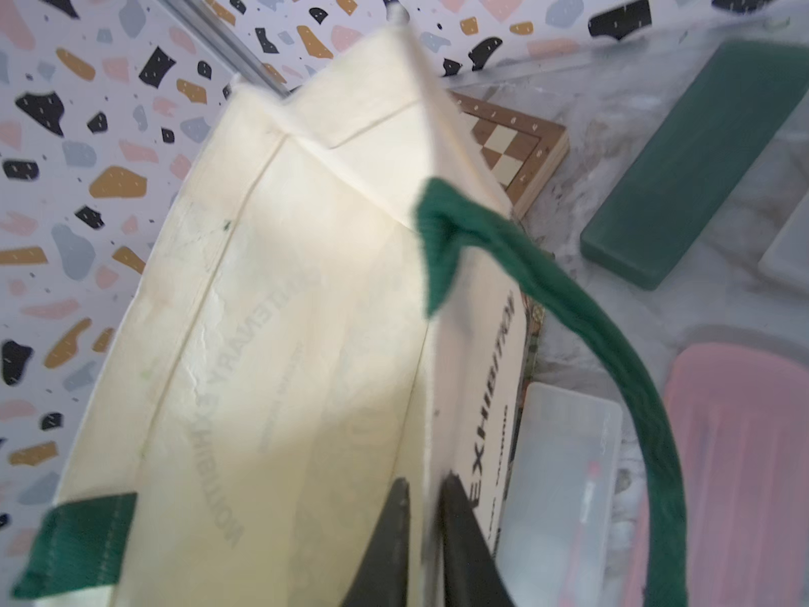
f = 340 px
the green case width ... 7.2 cm
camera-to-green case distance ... 26.4 cm
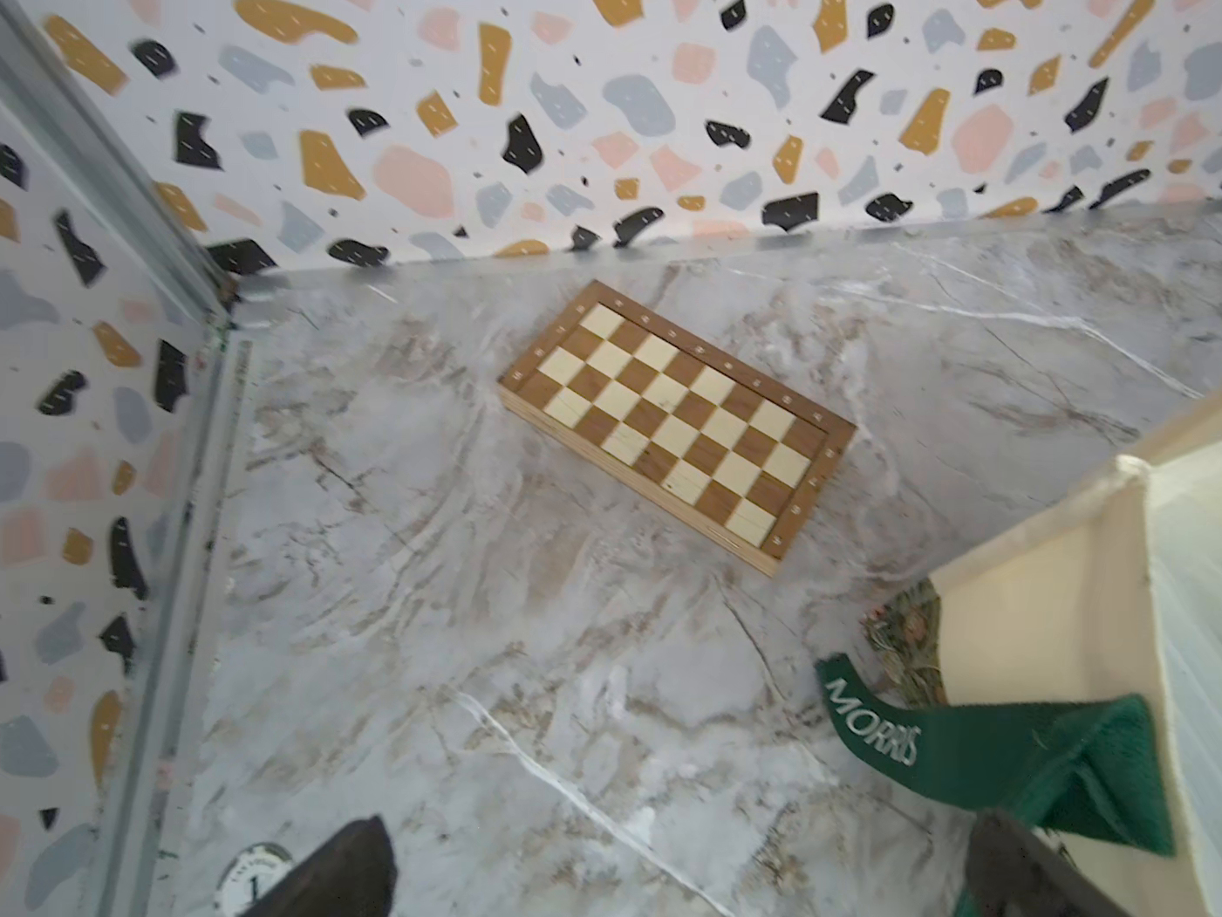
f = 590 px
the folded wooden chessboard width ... 12.1 cm
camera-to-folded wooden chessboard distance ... 41.5 cm
